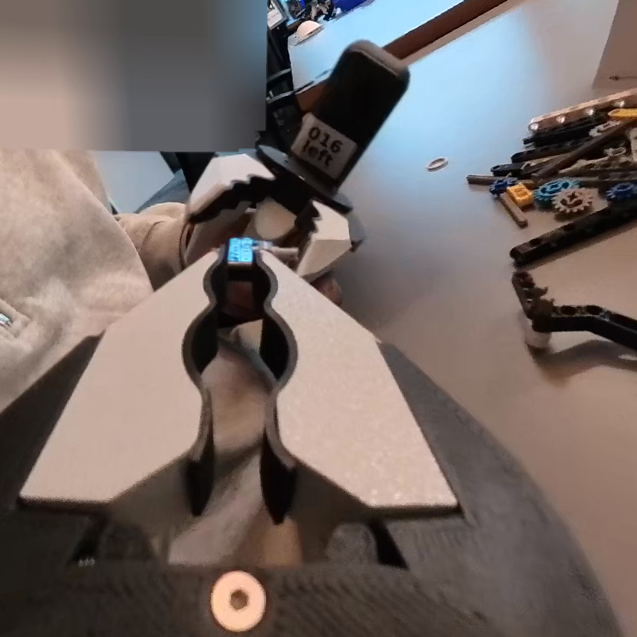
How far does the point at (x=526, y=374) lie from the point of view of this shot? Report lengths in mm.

That's 200mm.

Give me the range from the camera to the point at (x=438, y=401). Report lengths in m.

It's roughly 0.087m from the lens.

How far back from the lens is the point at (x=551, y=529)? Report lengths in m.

Its depth is about 0.070m.

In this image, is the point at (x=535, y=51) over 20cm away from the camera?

yes

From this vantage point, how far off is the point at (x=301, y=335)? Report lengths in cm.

Maybe 9.7cm.

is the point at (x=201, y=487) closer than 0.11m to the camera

yes

